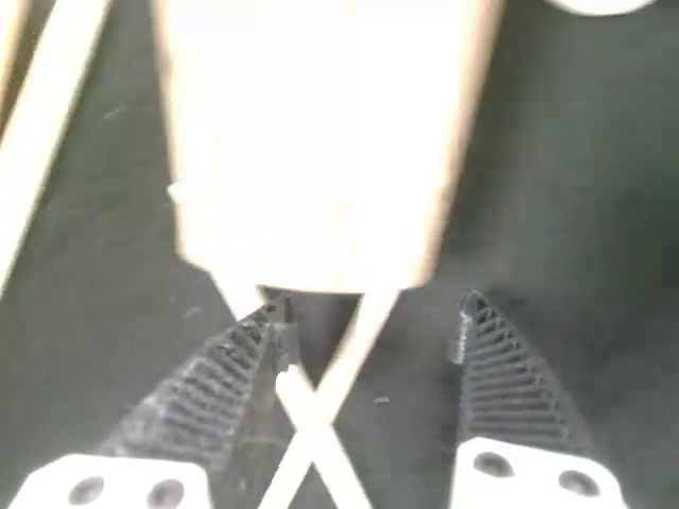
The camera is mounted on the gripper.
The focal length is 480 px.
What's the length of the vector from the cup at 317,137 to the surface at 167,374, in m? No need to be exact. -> approx. 0.09 meters
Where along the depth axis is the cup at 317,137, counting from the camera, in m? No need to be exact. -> approx. 0.11 meters
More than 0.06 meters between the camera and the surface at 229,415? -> yes
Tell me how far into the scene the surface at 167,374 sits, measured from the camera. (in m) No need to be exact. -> approx. 0.14 meters
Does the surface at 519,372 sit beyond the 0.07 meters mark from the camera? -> yes
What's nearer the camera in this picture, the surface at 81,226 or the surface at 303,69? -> the surface at 303,69
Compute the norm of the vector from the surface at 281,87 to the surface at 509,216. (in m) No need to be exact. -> approx. 0.08 meters
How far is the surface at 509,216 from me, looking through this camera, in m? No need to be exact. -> approx. 0.14 meters
